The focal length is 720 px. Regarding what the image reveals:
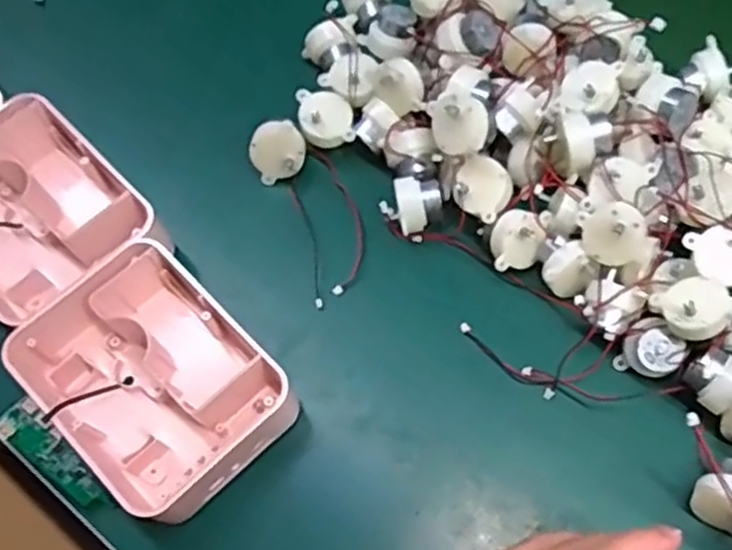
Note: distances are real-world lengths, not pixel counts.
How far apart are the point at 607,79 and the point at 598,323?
139mm

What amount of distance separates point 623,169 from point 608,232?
0.139 ft

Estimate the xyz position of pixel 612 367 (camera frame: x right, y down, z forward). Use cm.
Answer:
(13.8, 5.2, 38.5)

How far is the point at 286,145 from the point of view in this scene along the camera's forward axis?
0.445 metres

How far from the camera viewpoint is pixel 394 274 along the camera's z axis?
429mm

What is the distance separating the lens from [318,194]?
1.498 ft

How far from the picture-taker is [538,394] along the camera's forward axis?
0.385 metres

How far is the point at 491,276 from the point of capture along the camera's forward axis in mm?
422

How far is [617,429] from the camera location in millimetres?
374

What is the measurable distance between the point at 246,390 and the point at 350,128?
6.89 inches

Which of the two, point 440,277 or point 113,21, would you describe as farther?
point 113,21

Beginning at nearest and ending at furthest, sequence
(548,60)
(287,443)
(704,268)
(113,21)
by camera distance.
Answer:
(704,268)
(287,443)
(548,60)
(113,21)

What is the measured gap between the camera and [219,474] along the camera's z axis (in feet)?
1.186

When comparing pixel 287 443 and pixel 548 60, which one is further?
pixel 548 60

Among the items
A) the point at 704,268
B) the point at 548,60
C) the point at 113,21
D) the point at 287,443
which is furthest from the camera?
the point at 113,21

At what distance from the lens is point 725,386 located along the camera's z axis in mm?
339

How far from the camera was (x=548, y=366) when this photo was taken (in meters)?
0.385

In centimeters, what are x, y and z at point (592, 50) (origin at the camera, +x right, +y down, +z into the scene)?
(13.5, -13.0, 42.9)

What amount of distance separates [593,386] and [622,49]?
0.683ft

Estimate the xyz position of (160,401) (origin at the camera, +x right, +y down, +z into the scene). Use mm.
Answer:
(-110, 70, 394)

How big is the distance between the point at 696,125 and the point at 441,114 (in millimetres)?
153

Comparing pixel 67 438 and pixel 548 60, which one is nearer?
pixel 67 438

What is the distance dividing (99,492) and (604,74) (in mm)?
358
